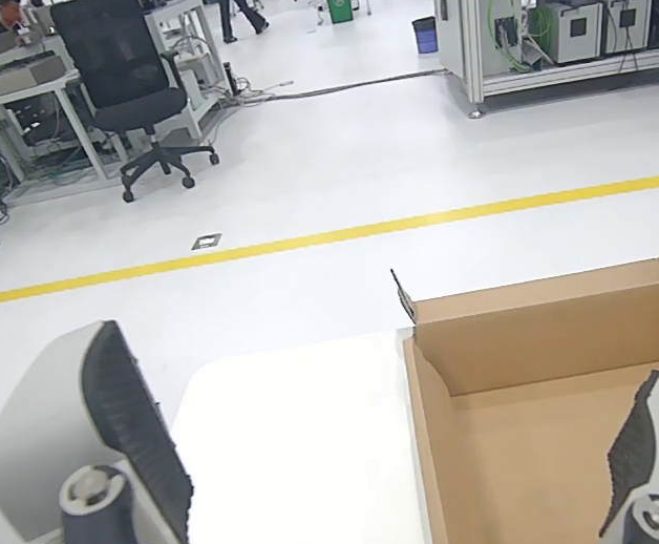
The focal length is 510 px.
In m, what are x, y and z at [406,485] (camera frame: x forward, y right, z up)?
(0.347, 0.056, -0.155)

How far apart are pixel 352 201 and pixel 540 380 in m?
2.18

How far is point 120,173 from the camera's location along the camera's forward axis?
3.40 m

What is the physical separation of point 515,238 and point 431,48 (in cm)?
308.8

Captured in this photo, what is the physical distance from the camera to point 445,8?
3.22 meters

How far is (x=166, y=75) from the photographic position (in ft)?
10.97

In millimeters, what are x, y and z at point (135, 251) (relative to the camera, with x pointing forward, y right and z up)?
(2608, -952, 95)

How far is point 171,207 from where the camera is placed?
117.92 inches

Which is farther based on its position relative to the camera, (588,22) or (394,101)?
(394,101)

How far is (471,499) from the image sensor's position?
0.29 metres

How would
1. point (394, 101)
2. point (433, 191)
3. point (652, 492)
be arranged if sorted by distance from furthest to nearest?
point (394, 101) → point (433, 191) → point (652, 492)

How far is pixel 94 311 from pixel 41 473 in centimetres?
231.2

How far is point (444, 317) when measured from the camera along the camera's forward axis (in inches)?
15.08

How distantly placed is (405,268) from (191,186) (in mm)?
1759

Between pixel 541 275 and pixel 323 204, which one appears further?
pixel 323 204

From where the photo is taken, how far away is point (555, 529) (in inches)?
10.88

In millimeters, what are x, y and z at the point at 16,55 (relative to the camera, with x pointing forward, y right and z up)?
(3793, -2148, 1479)

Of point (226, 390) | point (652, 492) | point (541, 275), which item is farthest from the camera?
point (541, 275)

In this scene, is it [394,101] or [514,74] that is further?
[394,101]

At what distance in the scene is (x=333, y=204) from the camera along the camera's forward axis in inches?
99.59

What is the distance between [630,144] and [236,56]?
4.35 metres

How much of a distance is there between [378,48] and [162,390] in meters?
4.14

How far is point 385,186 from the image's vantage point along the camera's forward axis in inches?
101.43
